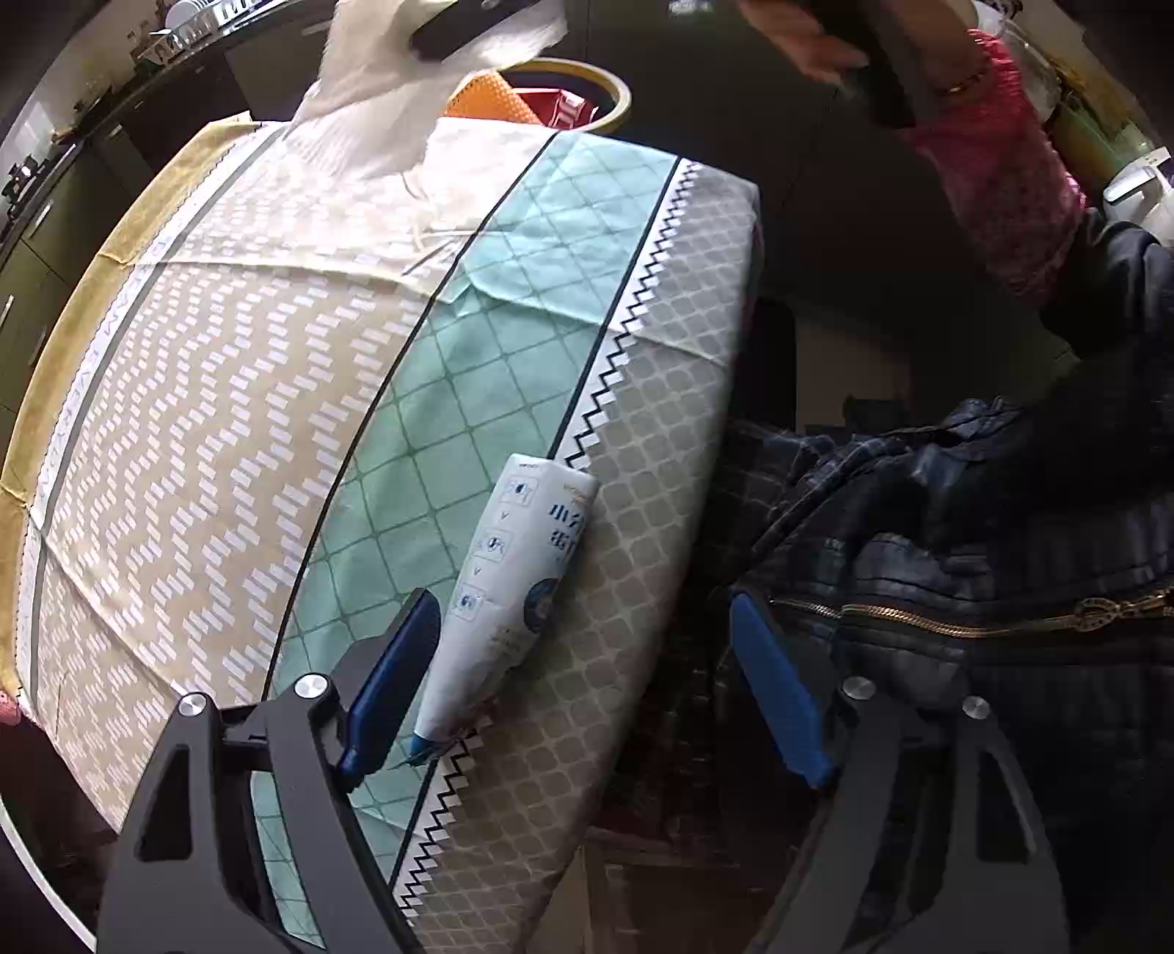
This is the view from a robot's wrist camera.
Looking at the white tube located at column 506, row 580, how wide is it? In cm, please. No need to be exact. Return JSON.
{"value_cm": 3}
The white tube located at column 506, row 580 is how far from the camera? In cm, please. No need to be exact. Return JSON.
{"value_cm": 14}
